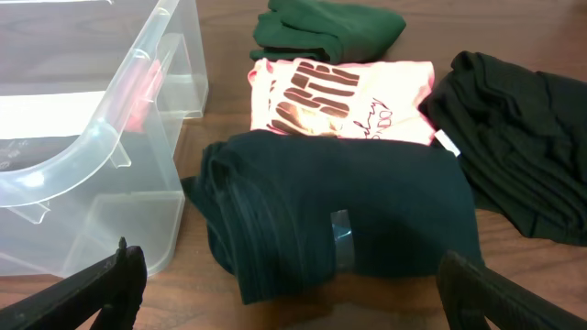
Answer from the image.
The estimated depth of the surface at (244, 239) from the camera is 0.201 m.
The estimated depth of the surface at (565, 93) from the camera is 0.249 m.
From the viewpoint of this photo, the surface at (369, 16) is 0.353 m away.
The depth of the surface at (50, 30) is 0.459 m.
Of the surface at (68, 113) and the surface at (238, 182), the more remote from the camera is the surface at (68, 113).
